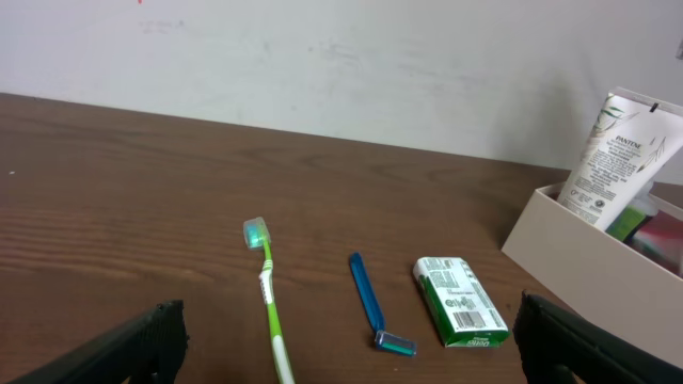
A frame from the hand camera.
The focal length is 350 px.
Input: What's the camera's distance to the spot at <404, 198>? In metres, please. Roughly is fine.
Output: 0.49 metres
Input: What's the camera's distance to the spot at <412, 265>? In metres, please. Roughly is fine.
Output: 0.37 metres
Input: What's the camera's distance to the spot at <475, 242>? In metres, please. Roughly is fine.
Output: 0.43 metres
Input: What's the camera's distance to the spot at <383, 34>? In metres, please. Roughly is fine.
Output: 0.53 metres
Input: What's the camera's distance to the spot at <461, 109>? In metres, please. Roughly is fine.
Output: 0.62 metres
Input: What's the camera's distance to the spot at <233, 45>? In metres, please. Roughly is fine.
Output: 0.51 metres
